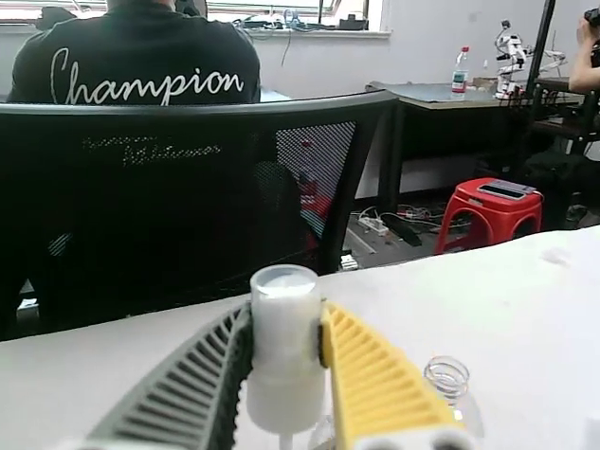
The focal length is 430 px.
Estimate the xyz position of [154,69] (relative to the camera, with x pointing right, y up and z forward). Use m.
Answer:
(-0.241, 0.258, 0.714)

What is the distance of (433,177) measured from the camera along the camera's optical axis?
2.572 meters

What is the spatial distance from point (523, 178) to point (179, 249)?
1.634 m

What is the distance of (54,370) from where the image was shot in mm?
386

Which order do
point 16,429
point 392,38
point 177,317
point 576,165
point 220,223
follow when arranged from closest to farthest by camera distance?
point 16,429, point 177,317, point 220,223, point 576,165, point 392,38

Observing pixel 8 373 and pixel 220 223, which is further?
pixel 220 223

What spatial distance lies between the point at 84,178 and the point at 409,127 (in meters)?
2.058

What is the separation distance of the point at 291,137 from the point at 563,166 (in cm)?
152.7

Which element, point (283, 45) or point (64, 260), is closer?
point (64, 260)

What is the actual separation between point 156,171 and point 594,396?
484 mm

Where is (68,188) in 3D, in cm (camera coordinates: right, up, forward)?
(-26.7, 4.3, 49.6)

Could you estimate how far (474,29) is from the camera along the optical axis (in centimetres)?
231.3

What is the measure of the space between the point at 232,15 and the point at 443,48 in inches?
44.32

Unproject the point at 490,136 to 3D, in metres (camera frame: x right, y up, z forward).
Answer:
(1.069, 0.495, 2.406)

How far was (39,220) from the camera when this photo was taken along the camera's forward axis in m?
0.518

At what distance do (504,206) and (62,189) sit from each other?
1.475m

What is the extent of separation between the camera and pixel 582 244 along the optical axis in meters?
0.558

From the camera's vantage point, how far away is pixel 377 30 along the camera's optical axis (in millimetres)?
2184

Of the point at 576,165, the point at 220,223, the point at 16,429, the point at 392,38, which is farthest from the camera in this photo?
the point at 392,38

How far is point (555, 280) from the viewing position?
487mm

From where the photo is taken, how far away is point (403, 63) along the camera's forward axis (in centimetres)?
229.1

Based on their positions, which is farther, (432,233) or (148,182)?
(432,233)

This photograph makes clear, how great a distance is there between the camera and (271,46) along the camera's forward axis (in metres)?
2.083
